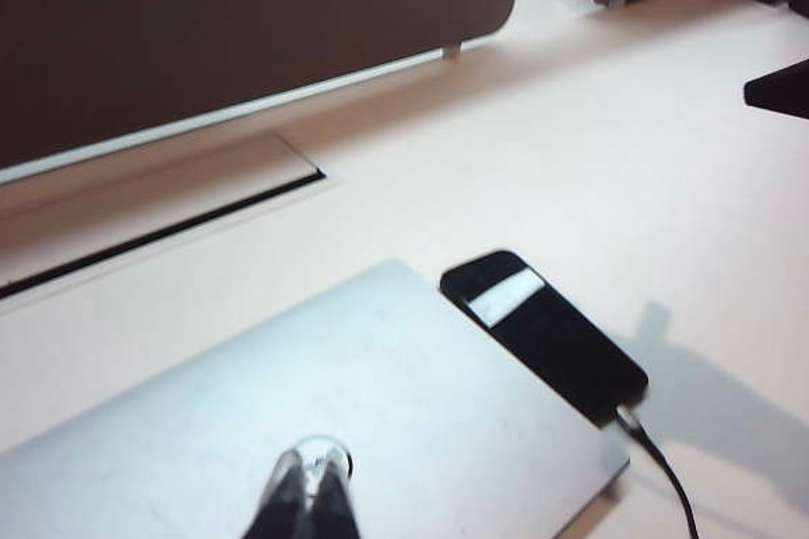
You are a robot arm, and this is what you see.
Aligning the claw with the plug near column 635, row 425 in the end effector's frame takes 187 millimeters to the right and 249 millimeters down.
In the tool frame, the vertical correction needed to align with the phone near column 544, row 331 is 221 millimeters down.
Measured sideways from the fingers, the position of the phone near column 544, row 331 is 136 millimeters to the right.
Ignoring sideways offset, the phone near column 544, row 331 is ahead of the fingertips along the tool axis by 324 millimeters.
